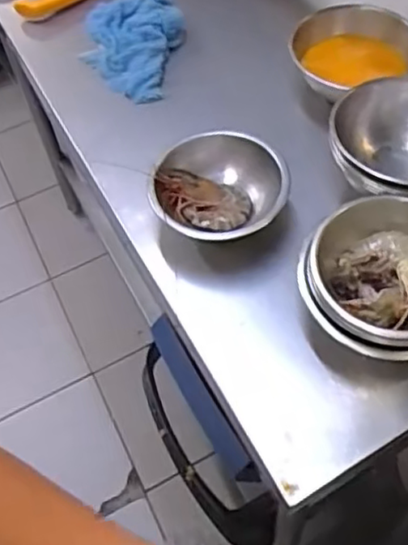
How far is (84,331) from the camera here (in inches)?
62.71

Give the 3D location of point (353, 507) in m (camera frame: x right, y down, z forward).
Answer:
(0.258, 0.399, 1.147)

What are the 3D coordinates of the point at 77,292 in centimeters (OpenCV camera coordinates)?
(-31.9, 4.6, 164.0)

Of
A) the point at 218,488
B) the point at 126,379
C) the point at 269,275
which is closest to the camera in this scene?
the point at 269,275

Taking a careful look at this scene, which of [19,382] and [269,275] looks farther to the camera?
[19,382]

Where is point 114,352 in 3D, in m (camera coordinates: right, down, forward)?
(-0.211, 0.185, 1.556)

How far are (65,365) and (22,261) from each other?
0.35 metres

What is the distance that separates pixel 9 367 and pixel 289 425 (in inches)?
43.24

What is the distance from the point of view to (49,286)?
1660mm

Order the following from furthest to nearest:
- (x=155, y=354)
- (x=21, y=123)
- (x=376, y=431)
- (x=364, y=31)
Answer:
(x=21, y=123)
(x=155, y=354)
(x=364, y=31)
(x=376, y=431)

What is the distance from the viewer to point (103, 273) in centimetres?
164.1

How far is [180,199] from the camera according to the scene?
73.0 centimetres

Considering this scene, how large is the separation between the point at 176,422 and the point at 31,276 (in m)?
0.71

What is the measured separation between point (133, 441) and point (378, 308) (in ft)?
3.12

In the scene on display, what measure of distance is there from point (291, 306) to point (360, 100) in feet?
0.84

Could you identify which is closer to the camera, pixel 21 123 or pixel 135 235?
pixel 135 235

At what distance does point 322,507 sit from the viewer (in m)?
1.16

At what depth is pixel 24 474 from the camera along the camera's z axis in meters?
0.44

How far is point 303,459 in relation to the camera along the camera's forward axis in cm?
60.9

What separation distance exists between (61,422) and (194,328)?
2.968 ft

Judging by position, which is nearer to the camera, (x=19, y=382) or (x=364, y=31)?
(x=364, y=31)

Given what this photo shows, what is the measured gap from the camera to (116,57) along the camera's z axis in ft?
2.84

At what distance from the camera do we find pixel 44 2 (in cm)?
93.7
